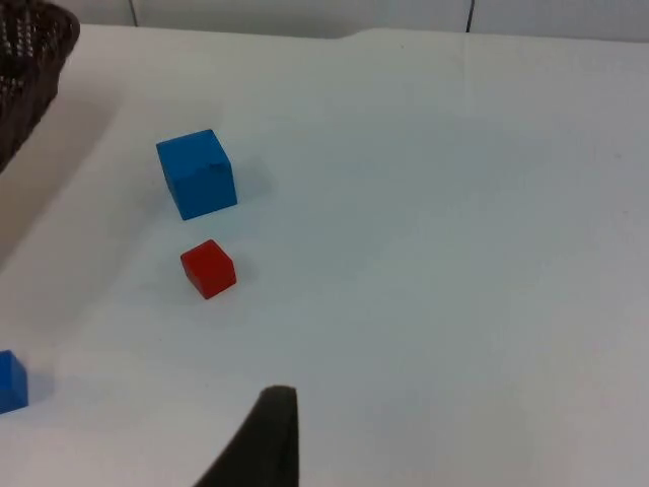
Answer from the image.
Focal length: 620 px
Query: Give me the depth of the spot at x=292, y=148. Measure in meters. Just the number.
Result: 0.589
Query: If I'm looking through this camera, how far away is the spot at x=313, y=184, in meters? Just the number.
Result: 0.558
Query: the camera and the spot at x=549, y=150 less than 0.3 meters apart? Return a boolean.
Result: false
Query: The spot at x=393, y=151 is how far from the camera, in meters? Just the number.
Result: 0.585
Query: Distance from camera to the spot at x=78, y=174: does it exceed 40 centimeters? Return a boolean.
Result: true
